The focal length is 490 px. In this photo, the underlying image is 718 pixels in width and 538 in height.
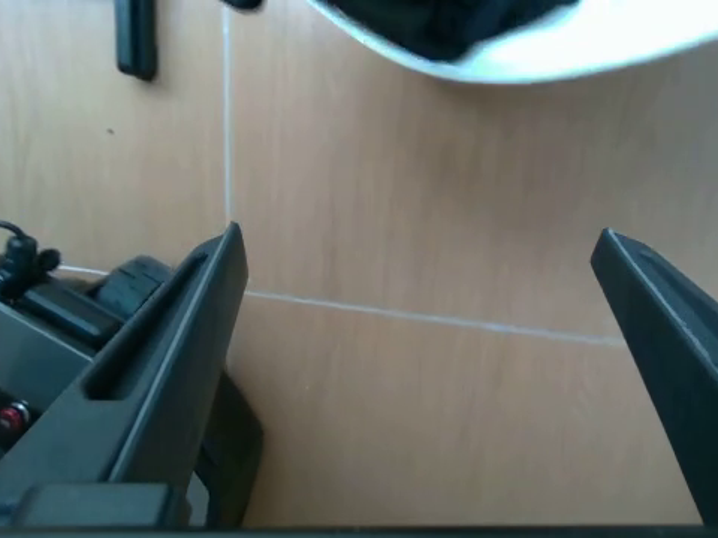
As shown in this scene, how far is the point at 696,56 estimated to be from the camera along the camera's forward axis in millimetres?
505

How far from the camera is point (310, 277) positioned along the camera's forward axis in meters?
0.671

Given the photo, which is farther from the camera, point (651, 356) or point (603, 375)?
point (603, 375)

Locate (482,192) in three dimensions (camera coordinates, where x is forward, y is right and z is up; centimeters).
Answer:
(59.2, 15.4, 9.5)

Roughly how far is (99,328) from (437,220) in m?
0.396

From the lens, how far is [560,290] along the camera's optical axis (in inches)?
23.97

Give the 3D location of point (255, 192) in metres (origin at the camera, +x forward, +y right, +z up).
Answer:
(0.651, -0.136, 0.102)

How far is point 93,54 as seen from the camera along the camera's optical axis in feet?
2.091

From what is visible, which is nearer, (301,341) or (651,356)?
(651,356)

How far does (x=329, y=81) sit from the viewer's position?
0.589 metres

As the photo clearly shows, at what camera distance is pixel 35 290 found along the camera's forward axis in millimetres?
506

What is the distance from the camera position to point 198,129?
0.640m

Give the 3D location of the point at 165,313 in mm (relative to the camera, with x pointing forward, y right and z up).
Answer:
(163, -63, -15)

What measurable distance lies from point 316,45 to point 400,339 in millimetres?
392

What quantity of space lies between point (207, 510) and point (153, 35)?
560mm

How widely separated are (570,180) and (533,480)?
0.436 metres

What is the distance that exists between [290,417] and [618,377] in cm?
47.5

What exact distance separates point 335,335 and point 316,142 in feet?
0.871

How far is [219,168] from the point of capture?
2.136ft

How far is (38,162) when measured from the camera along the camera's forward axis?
701mm
